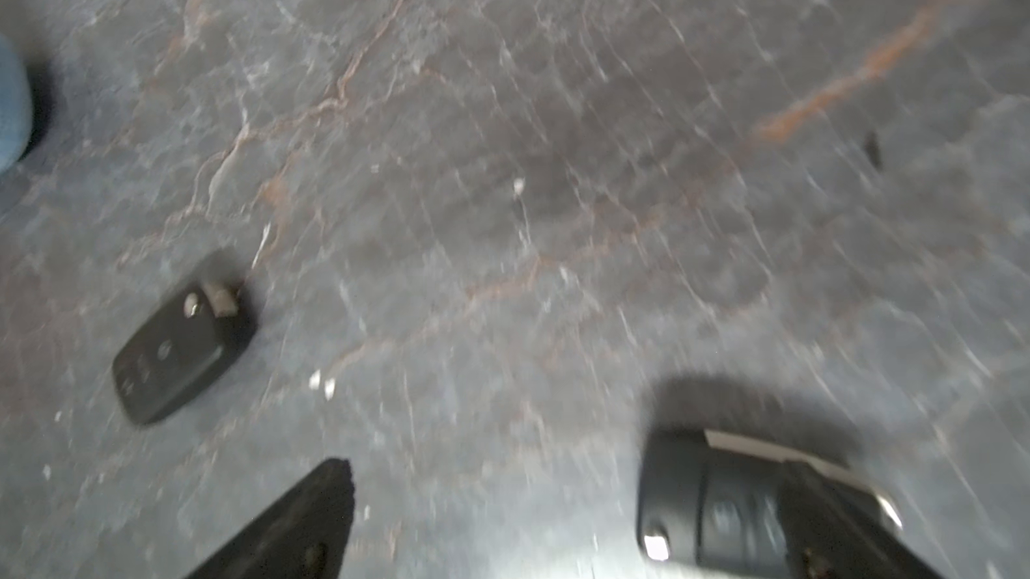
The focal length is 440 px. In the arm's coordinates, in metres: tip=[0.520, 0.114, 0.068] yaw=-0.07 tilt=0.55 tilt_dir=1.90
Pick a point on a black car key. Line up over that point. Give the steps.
Black car key: pixel (196, 333)
Spot straight below the gripper: (609, 399)
Gap right in the image ≈ -0.153 m
Gap up in the image ≈ 0.016 m
Image right, in the arm's axes = (cos(yaw), sin(yaw)) = (cos(-0.07), sin(-0.07)) = (0.998, -0.070)
Image up, in the arm's axes = (-sin(yaw), cos(yaw)) = (0.070, 0.998)
Move = gap right * image right + gap up * image up = -0.153 * (0.998, -0.070) + 0.016 * (0.070, 0.998) = (-0.152, 0.027) m
New position = tip + move = (0.520, 0.114) + (-0.152, 0.027) = (0.368, 0.141) m
Length of the move = sqrt((-0.152)^2 + 0.027^2) = 0.154 m
Lined up already (within 0.02 m)? 0.154 >= 0.02, so no
